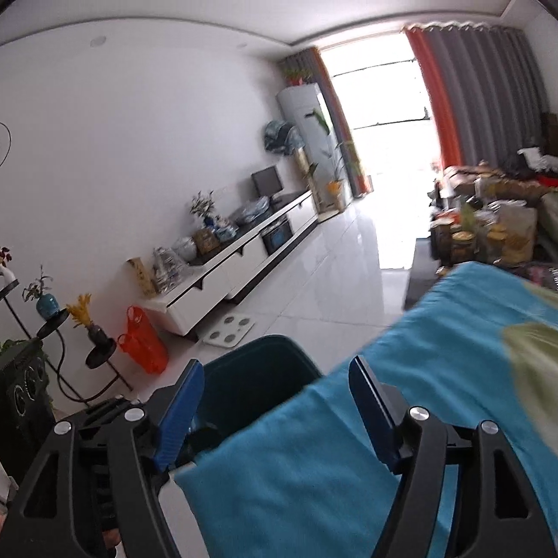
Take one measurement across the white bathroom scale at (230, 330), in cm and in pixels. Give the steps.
True size ≈ 28.2 cm
Edge pixels: (213, 346), (246, 316)
Size in pixels = √((246 − 213)² + (346 − 316)²) = 45 px
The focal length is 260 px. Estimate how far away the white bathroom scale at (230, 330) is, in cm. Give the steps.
Distance = focal length × true size / size in pixels = 260 × 28.2 / 45 = 162.9 cm
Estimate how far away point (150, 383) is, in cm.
135.2
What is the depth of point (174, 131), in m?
1.598
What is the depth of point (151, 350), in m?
1.378
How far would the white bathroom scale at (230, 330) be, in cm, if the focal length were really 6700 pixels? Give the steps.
Distance = focal length × true size / size in pixels = 6700 × 28.2 / 45 = 4198.7 cm
